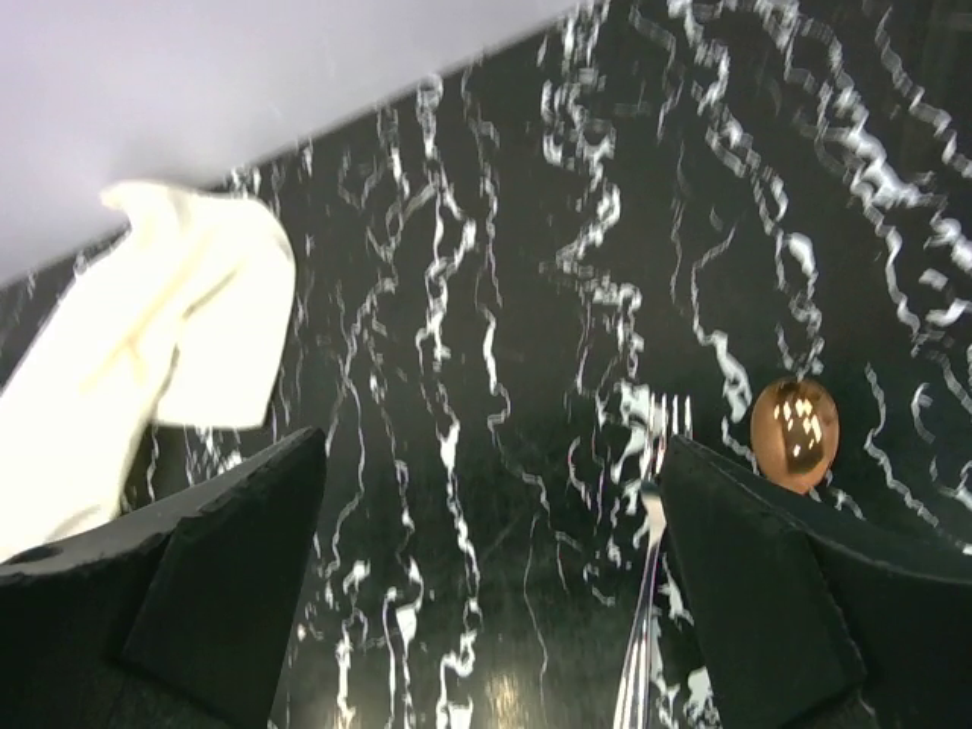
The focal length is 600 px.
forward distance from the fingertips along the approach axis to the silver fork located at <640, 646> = 0.2 inches
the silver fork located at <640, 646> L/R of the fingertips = Right
